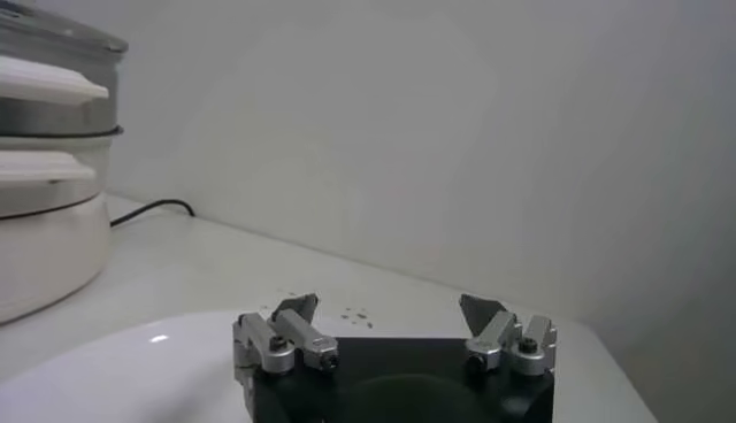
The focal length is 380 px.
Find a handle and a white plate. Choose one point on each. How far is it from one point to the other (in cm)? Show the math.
Handle: pixel (35, 81), depth ≈ 23.1 cm
White plate: pixel (150, 375), depth ≈ 25.3 cm
Offset across the image ≈ 20.0 cm
Depth offset = 25.3 − 23.1 = 2.2 cm
Distance = √(offset across the image² + depth offset²) = √(20.0² + 2.2²) = 20.1 cm
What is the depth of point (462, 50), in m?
0.48
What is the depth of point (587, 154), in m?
0.47
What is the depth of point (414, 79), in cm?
50.4
